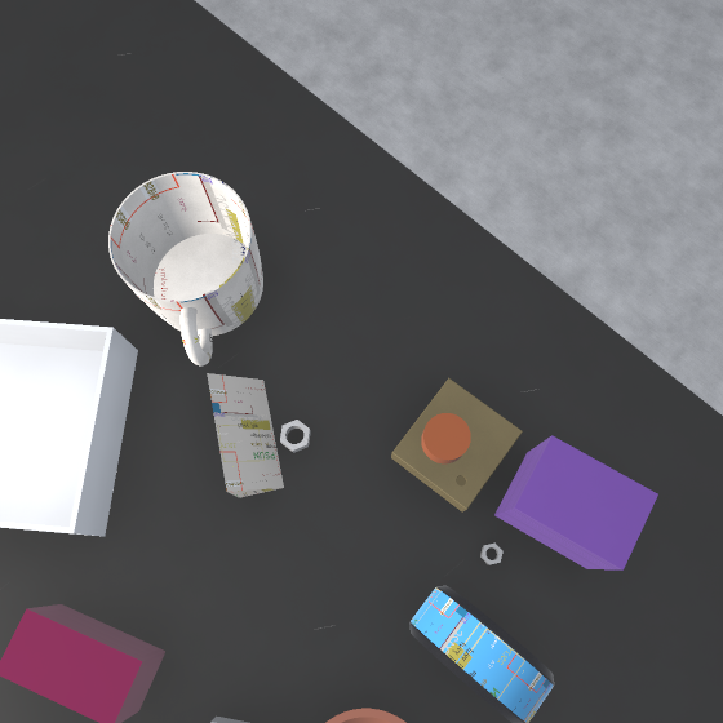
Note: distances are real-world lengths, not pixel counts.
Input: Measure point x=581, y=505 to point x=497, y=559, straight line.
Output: 80 mm
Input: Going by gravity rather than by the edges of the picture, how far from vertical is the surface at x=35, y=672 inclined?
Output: 90 degrees
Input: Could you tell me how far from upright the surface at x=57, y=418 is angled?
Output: 90 degrees
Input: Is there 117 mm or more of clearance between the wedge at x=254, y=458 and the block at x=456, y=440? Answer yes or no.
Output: no
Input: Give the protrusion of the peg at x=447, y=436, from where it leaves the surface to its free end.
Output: 19 mm
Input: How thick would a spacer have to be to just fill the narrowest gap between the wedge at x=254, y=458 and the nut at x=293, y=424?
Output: 4 mm
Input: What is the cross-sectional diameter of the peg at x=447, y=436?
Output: 31 mm
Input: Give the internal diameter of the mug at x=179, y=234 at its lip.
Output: 89 mm
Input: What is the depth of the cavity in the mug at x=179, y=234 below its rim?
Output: 80 mm
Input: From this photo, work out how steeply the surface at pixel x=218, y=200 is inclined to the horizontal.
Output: 88 degrees
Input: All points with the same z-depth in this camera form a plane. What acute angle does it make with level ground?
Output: 16 degrees
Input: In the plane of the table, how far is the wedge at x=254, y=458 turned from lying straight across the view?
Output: 77 degrees
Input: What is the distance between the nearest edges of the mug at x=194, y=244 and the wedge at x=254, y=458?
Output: 8 mm
